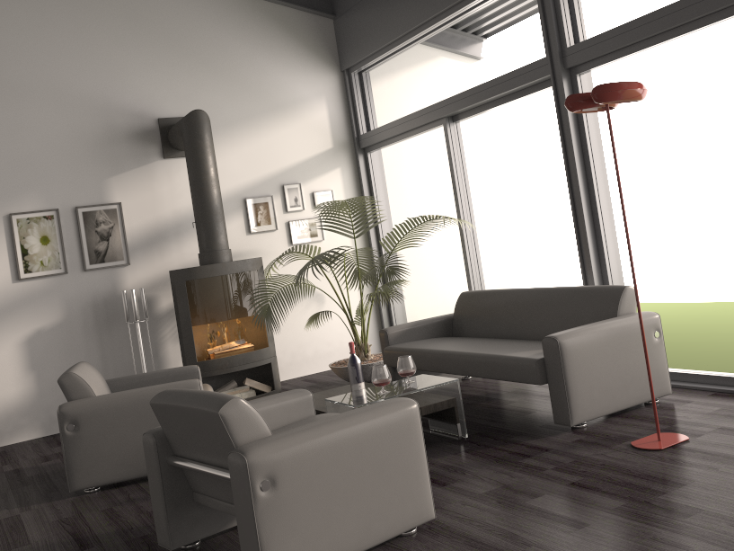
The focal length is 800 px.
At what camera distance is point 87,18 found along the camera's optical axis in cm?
722

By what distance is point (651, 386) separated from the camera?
157 inches

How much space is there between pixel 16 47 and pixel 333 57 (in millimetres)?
3078

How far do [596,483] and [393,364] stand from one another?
101 inches

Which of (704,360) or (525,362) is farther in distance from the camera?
(704,360)

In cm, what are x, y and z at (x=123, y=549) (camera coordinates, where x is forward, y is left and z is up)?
(370, 110, -123)

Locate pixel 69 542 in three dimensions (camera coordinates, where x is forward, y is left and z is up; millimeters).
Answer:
(3928, 1422, -1273)

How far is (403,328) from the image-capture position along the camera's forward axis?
20.3 feet

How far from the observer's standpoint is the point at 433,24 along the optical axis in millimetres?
6849

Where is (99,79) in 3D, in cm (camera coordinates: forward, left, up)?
(725, 245, 179)

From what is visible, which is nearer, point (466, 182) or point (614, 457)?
point (614, 457)

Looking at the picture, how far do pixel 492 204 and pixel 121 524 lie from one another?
6.19 meters

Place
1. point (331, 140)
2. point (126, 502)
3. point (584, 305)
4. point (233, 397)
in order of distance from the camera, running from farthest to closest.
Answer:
1. point (331, 140)
2. point (584, 305)
3. point (126, 502)
4. point (233, 397)

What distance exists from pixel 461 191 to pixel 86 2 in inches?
151

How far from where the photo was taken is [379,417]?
3.20 m

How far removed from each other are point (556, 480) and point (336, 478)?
118 cm

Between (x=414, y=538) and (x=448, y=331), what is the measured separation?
3.22 m

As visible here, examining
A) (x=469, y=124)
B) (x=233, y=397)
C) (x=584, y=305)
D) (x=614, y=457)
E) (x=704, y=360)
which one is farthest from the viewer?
(x=469, y=124)

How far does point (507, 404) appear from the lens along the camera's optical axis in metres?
5.38

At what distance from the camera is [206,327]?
729cm

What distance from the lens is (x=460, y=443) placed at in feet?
15.0

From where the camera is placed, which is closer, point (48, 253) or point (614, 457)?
point (614, 457)

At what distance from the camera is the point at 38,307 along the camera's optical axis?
6.96 m
